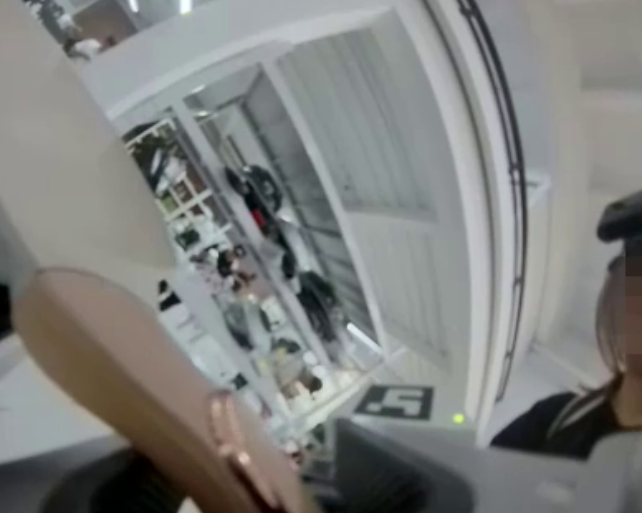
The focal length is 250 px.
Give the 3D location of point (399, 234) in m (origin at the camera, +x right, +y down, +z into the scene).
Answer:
(0.815, -0.239, 2.659)

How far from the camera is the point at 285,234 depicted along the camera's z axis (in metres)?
1.247

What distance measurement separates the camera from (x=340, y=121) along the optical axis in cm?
239.0

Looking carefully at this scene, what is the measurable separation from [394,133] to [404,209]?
0.673 m

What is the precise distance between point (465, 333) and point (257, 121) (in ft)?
7.600

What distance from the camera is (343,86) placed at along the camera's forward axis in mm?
2065

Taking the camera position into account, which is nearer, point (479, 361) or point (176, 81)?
point (176, 81)

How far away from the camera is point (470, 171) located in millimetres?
1525

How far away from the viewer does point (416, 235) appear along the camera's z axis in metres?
2.467

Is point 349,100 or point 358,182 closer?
point 349,100

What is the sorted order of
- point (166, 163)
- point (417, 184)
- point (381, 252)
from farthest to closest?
point (381, 252) > point (417, 184) > point (166, 163)

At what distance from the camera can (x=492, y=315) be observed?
6.858 feet

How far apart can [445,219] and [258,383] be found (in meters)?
1.624

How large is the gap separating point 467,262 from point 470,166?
645mm

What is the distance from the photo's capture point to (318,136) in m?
2.796

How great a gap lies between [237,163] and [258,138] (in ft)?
13.535

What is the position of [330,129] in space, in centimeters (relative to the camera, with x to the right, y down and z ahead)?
(13.1, -131.7, 257.2)

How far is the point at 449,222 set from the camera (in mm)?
1729

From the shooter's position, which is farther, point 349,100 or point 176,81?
point 349,100

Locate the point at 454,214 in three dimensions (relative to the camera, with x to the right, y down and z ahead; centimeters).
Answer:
(88.3, -29.2, 165.4)

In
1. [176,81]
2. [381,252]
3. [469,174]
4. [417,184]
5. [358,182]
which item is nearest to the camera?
[176,81]

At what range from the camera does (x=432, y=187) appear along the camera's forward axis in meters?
1.694

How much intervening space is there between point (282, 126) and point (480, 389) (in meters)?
3.259
